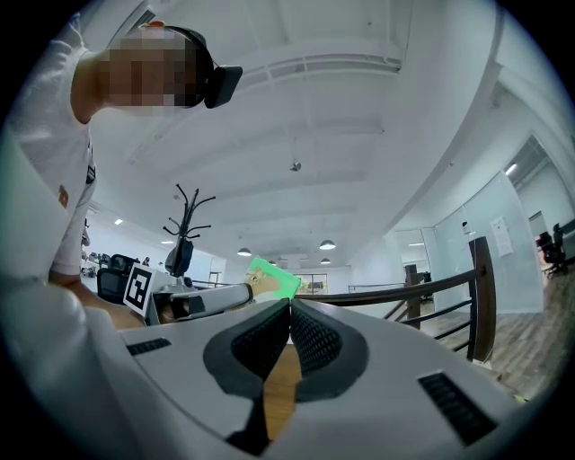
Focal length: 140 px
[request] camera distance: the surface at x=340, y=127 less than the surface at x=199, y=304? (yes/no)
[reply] no
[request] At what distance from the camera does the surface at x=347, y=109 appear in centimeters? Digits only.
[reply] 197
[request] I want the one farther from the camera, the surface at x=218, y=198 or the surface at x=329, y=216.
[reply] surface at x=329, y=216
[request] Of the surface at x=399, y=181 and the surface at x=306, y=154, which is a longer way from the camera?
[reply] surface at x=306, y=154
